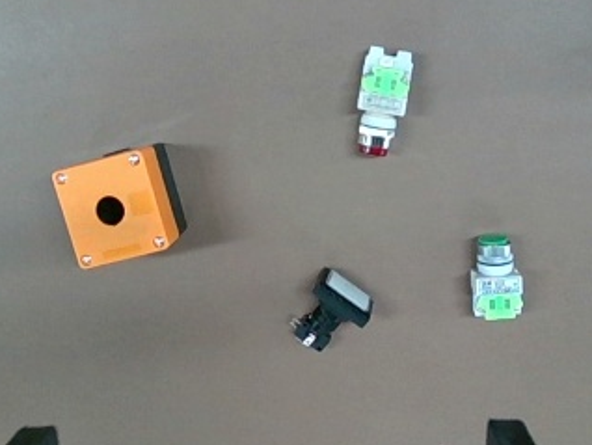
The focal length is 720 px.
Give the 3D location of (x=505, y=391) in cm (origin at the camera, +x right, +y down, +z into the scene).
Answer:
(17.8, 14.3, 61.6)

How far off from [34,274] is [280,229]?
214 mm

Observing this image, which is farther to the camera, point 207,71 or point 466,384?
point 466,384

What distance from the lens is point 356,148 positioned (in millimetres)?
581

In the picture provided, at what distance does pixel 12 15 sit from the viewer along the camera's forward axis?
0.579 m

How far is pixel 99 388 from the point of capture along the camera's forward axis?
2.112 feet

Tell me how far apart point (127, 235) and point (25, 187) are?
0.414 ft

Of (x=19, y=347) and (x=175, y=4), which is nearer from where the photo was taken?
(x=175, y=4)

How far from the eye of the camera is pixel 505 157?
1.879 ft

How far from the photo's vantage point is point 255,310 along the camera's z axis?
61.7cm

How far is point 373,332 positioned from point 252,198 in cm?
15.2

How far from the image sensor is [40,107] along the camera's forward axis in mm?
593

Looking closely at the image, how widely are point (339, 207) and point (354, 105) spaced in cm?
8.5

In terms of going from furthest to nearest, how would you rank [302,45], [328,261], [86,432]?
1. [86,432]
2. [328,261]
3. [302,45]

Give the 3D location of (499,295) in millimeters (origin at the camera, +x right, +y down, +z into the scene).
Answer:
(161, 57, 568)

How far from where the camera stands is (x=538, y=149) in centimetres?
56.9

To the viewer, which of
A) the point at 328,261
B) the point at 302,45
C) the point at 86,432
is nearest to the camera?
the point at 302,45

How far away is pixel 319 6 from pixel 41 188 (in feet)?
0.901

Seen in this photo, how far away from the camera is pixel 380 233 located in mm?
595

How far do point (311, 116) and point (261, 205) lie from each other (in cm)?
8.5

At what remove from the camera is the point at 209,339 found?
24.66 inches

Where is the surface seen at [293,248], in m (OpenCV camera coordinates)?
(-0.002, 0.021, 0.603)
